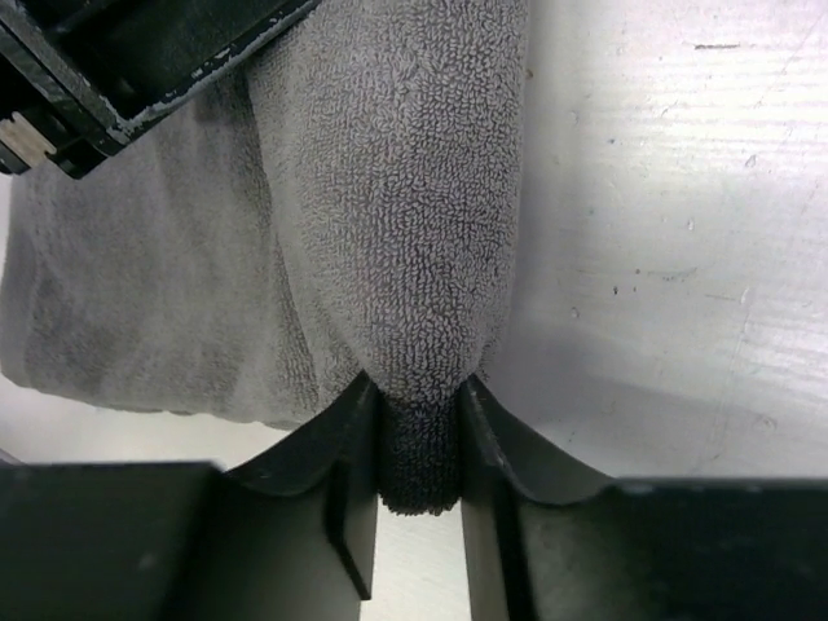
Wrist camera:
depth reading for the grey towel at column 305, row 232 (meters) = 0.135
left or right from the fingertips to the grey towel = left
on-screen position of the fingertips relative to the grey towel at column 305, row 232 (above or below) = below
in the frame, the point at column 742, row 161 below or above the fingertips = above
